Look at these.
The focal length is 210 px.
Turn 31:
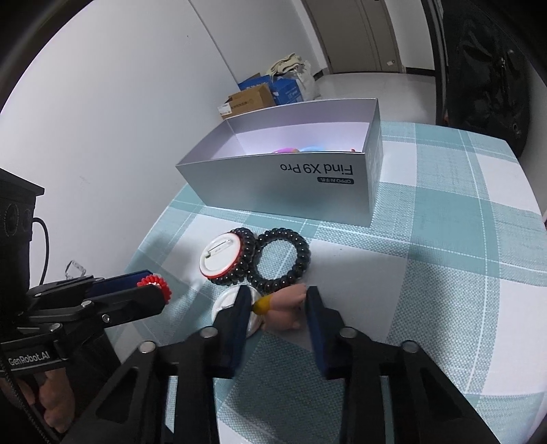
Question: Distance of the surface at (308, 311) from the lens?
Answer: 9.8cm

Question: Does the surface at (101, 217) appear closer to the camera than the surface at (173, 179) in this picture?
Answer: yes

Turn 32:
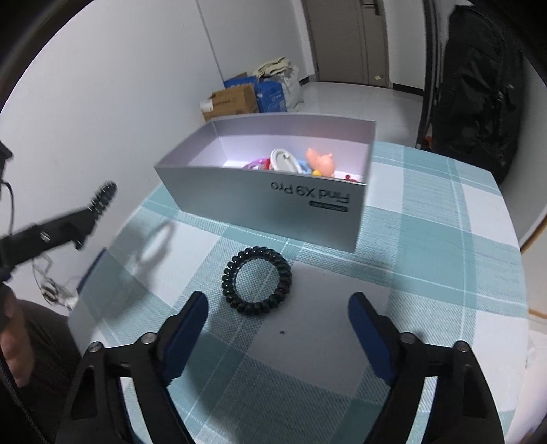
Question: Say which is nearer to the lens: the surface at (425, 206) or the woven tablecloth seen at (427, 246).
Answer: the woven tablecloth seen at (427, 246)

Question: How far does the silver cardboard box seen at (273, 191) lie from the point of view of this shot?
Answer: 12.8cm

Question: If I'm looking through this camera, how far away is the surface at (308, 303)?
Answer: 12.9cm

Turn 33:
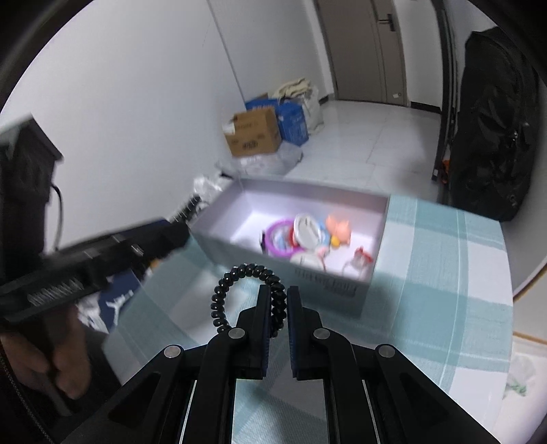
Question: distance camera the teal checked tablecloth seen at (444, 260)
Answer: 17.3cm

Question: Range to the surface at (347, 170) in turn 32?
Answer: 19.4cm

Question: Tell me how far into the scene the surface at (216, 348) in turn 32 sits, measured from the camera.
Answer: 11.9cm

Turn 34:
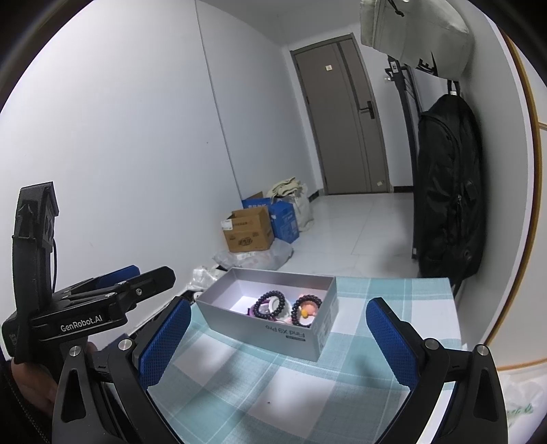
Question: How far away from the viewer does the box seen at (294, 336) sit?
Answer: 20.8cm

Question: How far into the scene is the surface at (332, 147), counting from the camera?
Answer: 230.9cm

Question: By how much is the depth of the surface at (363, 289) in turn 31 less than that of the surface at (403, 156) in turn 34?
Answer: 179.0cm

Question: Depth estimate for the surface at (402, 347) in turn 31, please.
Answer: 6.3cm

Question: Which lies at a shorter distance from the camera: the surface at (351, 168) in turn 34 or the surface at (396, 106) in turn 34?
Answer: the surface at (396, 106) in turn 34

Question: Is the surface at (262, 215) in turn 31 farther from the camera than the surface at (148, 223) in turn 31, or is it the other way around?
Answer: the surface at (148, 223) in turn 31

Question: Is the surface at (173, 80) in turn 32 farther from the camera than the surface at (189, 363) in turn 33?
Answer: yes

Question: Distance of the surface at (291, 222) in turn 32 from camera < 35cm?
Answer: yes

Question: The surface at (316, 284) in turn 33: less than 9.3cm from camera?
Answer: no

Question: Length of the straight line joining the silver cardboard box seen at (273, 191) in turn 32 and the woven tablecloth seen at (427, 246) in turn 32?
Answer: 12.3cm

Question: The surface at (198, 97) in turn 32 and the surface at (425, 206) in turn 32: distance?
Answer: 120.6cm

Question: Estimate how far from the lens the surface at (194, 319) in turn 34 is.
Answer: 33.0cm

